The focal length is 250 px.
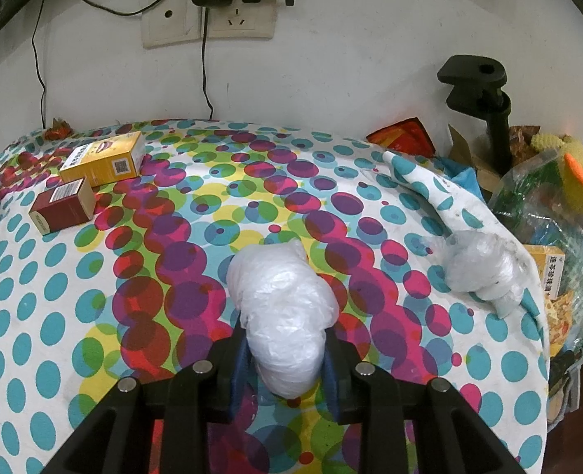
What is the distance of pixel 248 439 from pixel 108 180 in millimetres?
243

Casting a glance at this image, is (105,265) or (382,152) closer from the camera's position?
(105,265)

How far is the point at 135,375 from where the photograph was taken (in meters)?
0.096

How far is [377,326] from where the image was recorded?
133 millimetres

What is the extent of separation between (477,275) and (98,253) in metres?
0.264

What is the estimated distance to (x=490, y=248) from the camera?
0.132 meters

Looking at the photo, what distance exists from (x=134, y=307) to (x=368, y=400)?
130mm

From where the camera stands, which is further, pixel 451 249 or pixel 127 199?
pixel 127 199

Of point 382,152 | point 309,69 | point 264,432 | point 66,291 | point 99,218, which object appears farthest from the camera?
point 382,152

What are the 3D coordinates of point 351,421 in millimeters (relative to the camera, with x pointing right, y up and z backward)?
(20, -58, -63)

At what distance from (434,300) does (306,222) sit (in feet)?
0.352

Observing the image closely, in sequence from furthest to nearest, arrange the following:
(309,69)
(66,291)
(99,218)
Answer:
1. (309,69)
2. (99,218)
3. (66,291)

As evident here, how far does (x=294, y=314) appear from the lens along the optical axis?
0.300 ft

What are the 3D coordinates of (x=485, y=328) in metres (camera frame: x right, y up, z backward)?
(0.141, -0.063, -0.134)

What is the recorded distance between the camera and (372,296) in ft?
0.480

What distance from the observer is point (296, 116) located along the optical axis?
29.6 centimetres

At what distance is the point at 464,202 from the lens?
180 mm

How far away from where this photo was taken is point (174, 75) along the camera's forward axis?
10.05 inches

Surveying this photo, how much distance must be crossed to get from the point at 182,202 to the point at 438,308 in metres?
0.205

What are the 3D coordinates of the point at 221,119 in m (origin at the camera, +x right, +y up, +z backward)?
(-0.092, 0.158, -0.304)

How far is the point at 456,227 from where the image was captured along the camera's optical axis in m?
0.172

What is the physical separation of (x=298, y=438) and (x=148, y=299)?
0.111 metres

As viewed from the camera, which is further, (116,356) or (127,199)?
(127,199)
